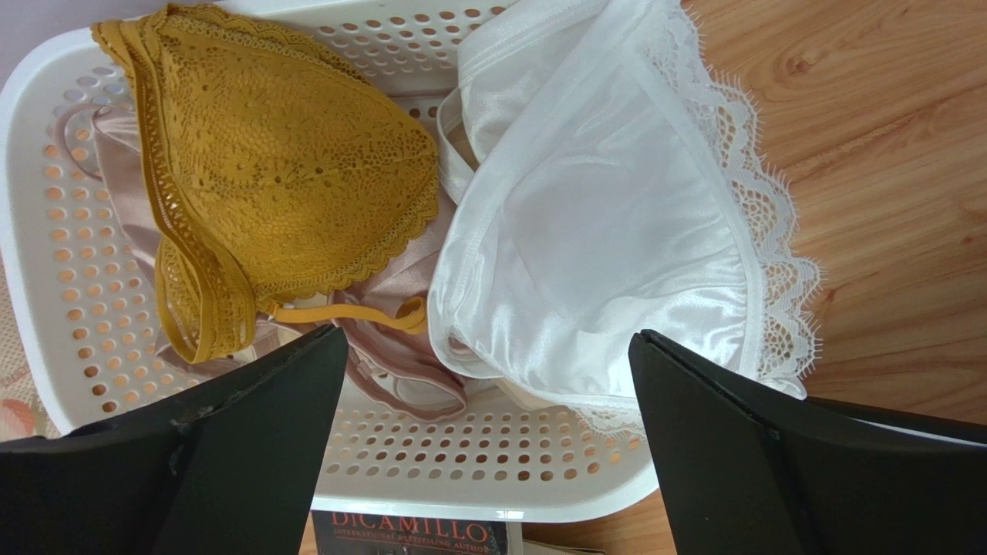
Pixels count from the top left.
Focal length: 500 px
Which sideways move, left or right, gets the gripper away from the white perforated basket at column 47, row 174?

Right.

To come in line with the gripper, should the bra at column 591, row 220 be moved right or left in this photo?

Left.

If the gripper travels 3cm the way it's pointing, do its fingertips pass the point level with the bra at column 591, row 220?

No.

